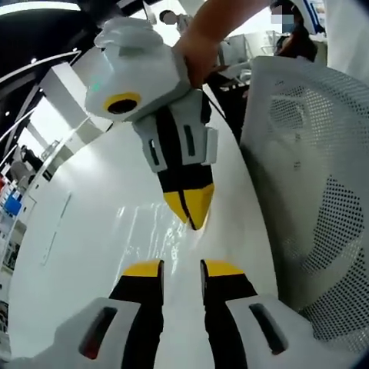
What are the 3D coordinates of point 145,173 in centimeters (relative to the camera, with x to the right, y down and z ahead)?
(-8.6, -2.3, 35.4)

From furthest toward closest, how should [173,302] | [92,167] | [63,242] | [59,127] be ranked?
1. [59,127]
2. [92,167]
3. [63,242]
4. [173,302]

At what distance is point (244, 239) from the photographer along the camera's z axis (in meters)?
0.18

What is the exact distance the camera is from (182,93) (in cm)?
11.7

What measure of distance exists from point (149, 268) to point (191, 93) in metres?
0.14

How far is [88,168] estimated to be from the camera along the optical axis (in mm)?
570

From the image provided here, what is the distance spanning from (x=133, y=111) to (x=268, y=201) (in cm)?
19.7

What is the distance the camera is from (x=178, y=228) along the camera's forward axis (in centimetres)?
22.9

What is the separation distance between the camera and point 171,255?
204 millimetres

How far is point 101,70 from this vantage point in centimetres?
8.1

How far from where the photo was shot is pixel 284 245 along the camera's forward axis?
15.7cm

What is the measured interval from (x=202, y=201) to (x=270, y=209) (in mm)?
112

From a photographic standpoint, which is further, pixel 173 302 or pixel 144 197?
pixel 144 197

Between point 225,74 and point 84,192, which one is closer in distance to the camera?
point 84,192

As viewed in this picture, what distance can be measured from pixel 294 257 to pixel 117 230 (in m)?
0.29

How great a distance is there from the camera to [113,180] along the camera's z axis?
0.41m

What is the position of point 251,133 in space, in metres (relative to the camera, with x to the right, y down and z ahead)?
(0.113, -0.086, 0.249)
